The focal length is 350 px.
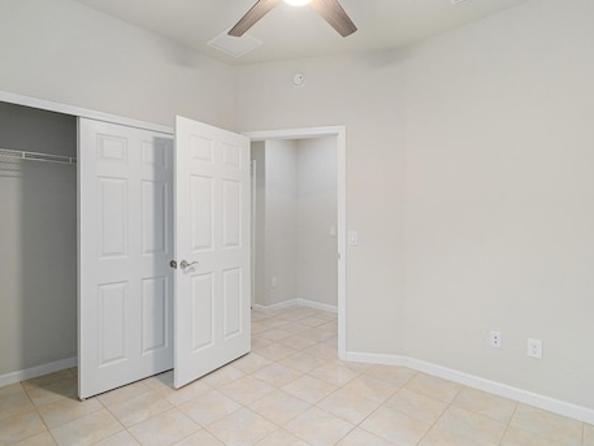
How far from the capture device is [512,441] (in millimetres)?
2080

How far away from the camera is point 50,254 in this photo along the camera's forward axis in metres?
2.84

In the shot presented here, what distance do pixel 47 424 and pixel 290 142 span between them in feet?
13.9

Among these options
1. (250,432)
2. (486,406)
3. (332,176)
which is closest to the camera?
(250,432)

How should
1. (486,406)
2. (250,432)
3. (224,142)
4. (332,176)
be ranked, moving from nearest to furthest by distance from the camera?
(250,432) < (486,406) < (224,142) < (332,176)

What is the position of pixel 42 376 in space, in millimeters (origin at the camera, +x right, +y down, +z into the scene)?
(-2097, 1261, 2739)

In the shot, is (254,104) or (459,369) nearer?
(459,369)

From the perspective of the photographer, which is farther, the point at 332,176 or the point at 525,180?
the point at 332,176

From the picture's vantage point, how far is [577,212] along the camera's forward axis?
237 centimetres

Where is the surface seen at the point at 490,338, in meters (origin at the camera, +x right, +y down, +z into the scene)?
(1.43, 0.86, 2.71)

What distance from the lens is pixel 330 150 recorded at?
494 cm

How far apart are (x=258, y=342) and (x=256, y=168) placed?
2.35 meters

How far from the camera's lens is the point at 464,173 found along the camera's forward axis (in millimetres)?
2821

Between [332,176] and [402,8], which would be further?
[332,176]

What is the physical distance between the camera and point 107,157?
8.18 ft

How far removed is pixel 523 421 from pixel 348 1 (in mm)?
2941

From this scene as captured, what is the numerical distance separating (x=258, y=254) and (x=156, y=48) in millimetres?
2820

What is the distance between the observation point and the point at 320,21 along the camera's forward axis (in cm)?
266

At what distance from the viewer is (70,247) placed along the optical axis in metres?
2.95

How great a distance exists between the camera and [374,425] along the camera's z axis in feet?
7.14

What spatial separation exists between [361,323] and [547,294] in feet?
4.54

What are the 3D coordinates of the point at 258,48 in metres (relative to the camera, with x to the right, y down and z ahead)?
(-0.35, -1.51, 3.07)

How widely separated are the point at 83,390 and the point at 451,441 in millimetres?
2391
